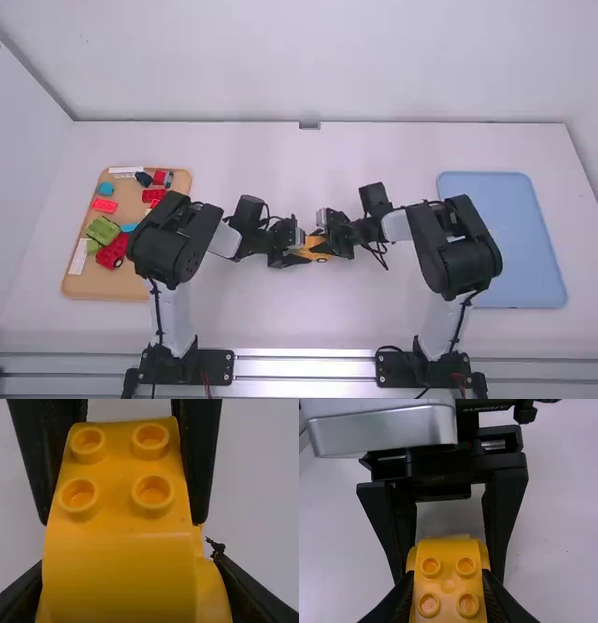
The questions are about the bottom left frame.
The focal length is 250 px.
### The yellow taxi at x=117, y=572 is how far from the camera in centimeters?
Roughly 5.7 cm from the viewpoint.

